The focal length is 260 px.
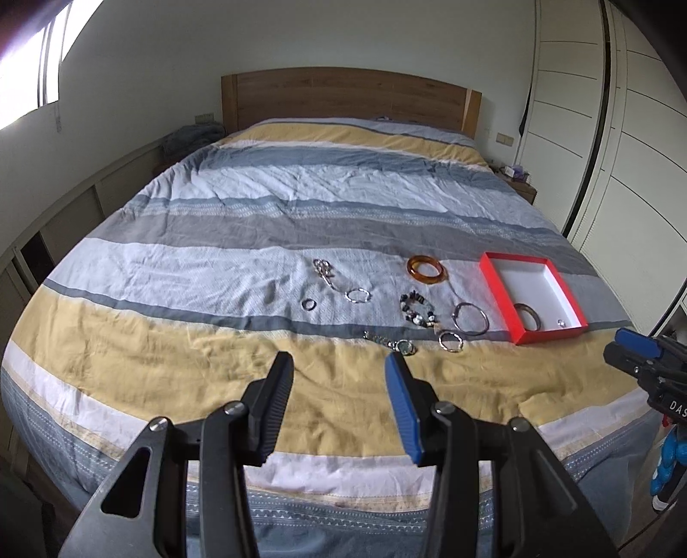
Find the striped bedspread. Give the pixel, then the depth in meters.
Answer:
(241, 266), 0.467 meters

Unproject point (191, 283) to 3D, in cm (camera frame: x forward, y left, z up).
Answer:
(42.4, 26.9, 1.0)

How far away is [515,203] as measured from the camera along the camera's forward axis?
872 millimetres

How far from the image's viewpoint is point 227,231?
563 mm

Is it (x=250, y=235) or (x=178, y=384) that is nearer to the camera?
(x=178, y=384)

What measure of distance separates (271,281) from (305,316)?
0.311 feet

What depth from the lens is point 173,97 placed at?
1286 millimetres

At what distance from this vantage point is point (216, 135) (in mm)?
1499

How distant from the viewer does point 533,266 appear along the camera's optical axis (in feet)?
1.645

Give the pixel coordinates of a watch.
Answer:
[404, 345]

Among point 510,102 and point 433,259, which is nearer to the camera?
point 433,259

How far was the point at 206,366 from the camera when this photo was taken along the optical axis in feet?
1.023

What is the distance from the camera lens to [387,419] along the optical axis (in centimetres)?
27.6

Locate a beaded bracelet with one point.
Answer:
(406,298)

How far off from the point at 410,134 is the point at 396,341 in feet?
4.690

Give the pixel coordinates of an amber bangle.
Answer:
[412,268]

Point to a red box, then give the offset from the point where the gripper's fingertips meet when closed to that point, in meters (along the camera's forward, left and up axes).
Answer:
[533, 339], offset (0.230, -0.333, -0.052)

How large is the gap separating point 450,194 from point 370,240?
1.610 ft

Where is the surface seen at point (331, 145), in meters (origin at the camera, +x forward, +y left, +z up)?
(1.209, 0.043, 0.736)

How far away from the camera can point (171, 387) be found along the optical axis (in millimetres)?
281

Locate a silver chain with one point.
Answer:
[324,268]

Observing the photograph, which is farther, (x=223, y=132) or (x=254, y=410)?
(x=223, y=132)

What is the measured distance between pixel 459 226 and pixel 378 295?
38.2 centimetres
